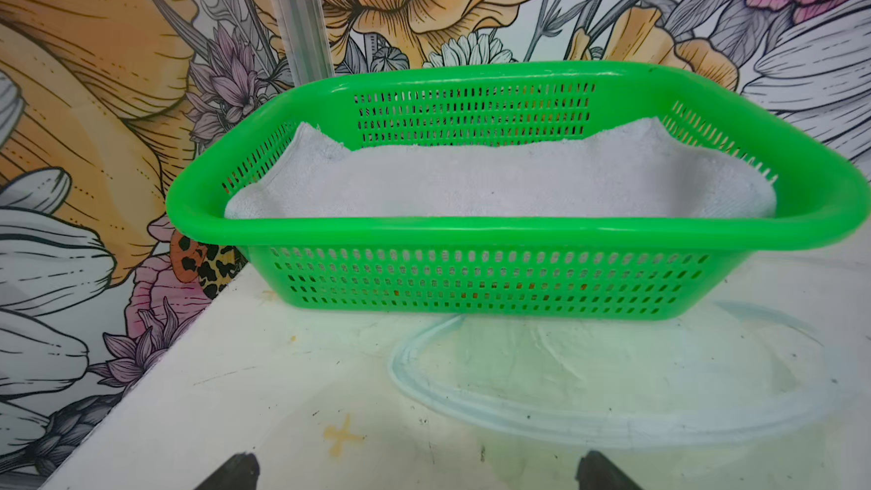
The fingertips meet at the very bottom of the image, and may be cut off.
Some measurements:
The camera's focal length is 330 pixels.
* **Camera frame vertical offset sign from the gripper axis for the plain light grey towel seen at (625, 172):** Up
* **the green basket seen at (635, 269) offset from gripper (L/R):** Right 0.12 metres
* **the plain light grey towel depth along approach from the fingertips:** 0.21 metres
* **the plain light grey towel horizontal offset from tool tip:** Right 0.17 metres
